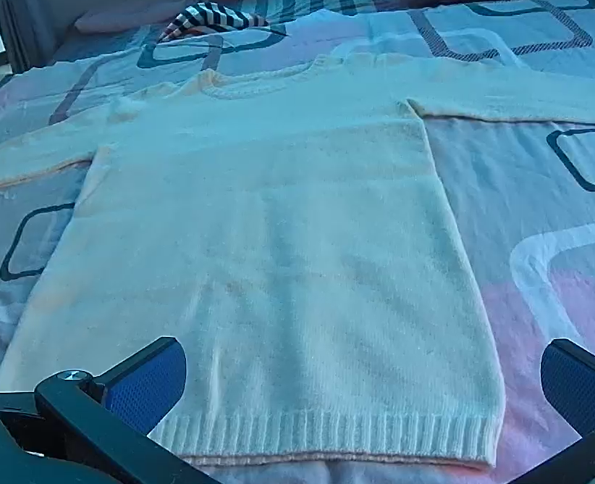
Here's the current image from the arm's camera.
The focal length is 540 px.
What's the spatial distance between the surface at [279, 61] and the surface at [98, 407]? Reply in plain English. About 71.8 cm.
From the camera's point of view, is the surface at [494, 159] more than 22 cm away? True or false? True
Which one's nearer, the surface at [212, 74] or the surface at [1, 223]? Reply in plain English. The surface at [1, 223], I think.
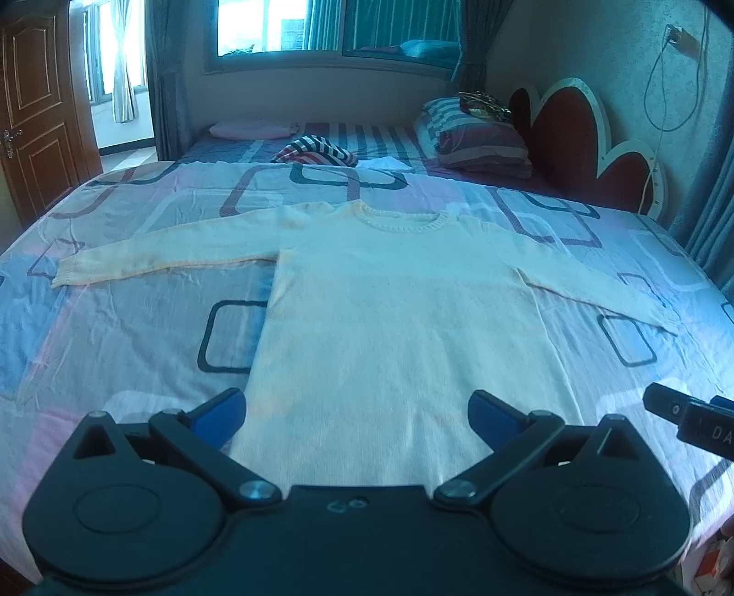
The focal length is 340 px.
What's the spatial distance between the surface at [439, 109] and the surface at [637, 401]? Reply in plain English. About 179.2 cm.
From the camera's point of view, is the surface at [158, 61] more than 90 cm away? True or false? True
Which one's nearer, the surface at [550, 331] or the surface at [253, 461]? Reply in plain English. The surface at [253, 461], I think.
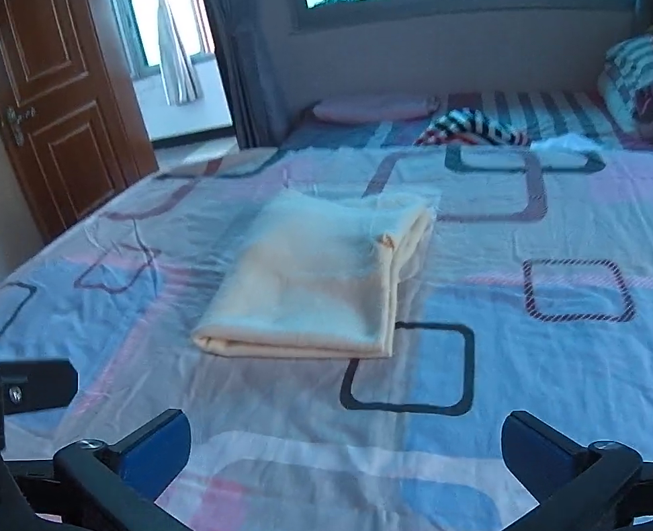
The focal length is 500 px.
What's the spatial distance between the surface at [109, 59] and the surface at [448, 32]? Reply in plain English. About 188.3 cm.
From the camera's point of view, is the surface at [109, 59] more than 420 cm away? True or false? False
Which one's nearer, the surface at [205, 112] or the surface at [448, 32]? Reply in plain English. The surface at [448, 32], I think.
